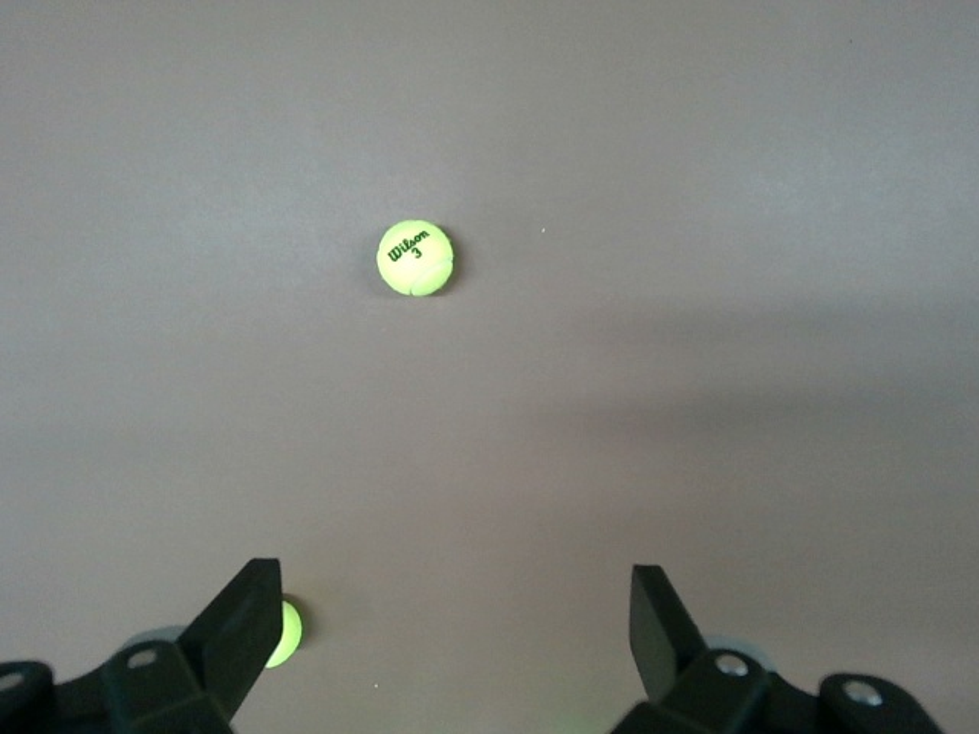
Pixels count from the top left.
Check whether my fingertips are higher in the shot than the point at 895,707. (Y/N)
Y
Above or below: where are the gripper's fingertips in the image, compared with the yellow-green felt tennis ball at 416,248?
below
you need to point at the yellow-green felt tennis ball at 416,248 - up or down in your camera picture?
up
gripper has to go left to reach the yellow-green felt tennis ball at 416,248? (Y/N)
Y
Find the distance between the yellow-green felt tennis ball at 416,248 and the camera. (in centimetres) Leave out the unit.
51.5
